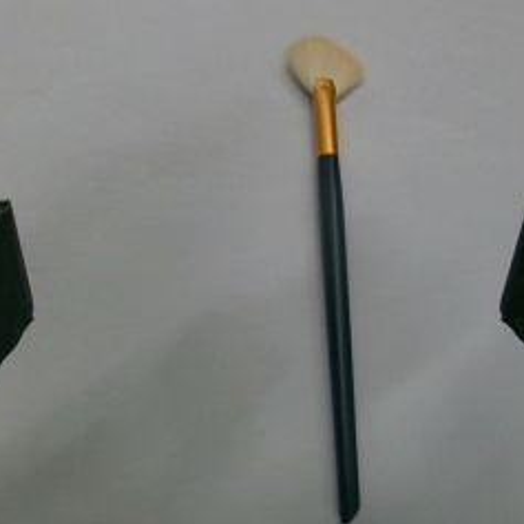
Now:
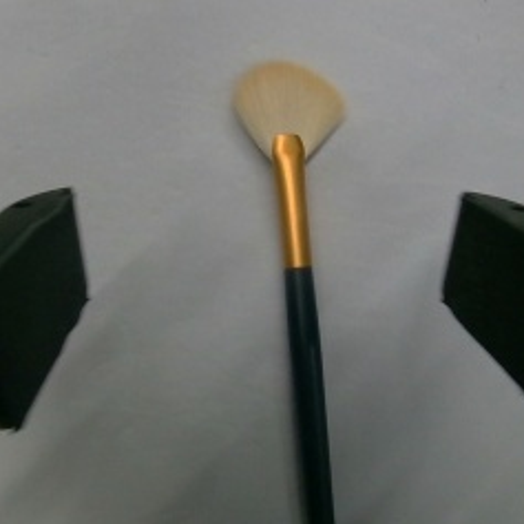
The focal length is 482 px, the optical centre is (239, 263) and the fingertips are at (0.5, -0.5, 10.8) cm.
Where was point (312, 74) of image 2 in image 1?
[343, 50]
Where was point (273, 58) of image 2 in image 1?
[316, 34]
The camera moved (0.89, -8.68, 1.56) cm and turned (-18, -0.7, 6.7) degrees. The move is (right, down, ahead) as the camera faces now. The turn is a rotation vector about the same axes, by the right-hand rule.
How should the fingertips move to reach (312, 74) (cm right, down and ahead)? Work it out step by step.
In image 1: (343, 50)
Lens distortion: small
With the camera's turn undone = (343, 50) rotated by (18, 0.7, -6.7) degrees = (332, -184)
Shift in y = -184 - 74 = -258 px
Pixels from centre = -184 - 263 = -447 px
Depth = (focal length · move down - pixels from centre · move ahead) / shift = (482 · (-8.68) - (-447) · 1.56) / (-258) = (-4183.76 - (-697.32)) / (-258) = -3486.44 / (-258) = 13.5 cm
Right of the camera = (x - centre x) · depth / focal length = (312 - 239) · 13.5 / 482 = 2.0 cm
Down from the camera = (y - centre y) · depth / focal length = (74 - 263) · 13.5 / 482 = -5.3 cm
Offset = (right, down, depth) - fingertips = (2.0, -5.3, 13.5) - (0.5, -0.5, 10.8) = (1.5, -4.8, 2.7) cm
Between the fingers? no
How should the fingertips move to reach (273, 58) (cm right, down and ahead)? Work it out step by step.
In image 1: (316, 34)
Lens distortion: small
With the camera's turn undone = (316, 34) rotated by (18, 0.7, -6.7) degrees = (297, -204)
Shift in y = -204 - 58 = -262 px
Pixels from centre = -204 - 263 = -467 px
Depth = (focal length · move down - pixels from centre · move ahead) / shift = (482 · (-8.68) - (-467) · 1.56) / (-262) = (-4183.76 - (-728.52)) / (-262) = -3455.24 / (-262) = 13.2 cm
Right of the camera = (x - centre x) · depth / focal length = (273 - 239) · 13.2 / 482 = 0.9 cm
Down from the camera = (y - centre y) · depth / focal length = (58 - 263) · 13.2 / 482 = -5.6 cm
Offset = (right, down, depth) - fingertips = (0.9, -5.6, 13.2) - (0.5, -0.5, 10.8) = (0.4, -5.1, 2.4) cm
Between the fingers? no
